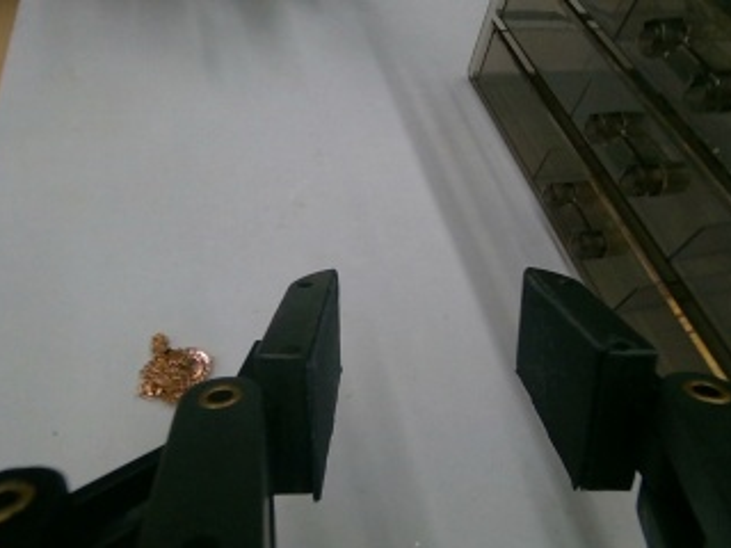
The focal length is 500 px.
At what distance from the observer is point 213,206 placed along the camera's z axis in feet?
0.647

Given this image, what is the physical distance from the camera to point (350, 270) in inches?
7.39

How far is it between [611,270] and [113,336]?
0.175m

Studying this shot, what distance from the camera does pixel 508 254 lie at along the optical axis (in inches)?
7.90

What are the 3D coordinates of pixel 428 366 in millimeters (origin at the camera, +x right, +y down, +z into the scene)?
(22, 32, 169)

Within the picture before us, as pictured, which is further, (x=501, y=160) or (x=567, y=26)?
(x=501, y=160)

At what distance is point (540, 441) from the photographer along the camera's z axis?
159 mm

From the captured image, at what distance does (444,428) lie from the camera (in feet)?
0.518

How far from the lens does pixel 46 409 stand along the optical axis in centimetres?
14.8

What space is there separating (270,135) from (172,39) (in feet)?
0.276

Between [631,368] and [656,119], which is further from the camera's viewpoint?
[656,119]

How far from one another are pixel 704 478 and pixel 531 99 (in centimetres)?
19.4

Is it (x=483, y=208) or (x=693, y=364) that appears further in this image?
(x=483, y=208)

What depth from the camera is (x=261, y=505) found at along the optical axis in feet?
0.162

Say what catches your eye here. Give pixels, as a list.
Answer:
- smoky clear drawer box (704,172)

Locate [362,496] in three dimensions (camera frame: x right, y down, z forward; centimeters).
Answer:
(-0.1, 6.5, 14.4)

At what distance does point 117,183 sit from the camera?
0.648 feet

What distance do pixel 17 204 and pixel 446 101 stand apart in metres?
0.194
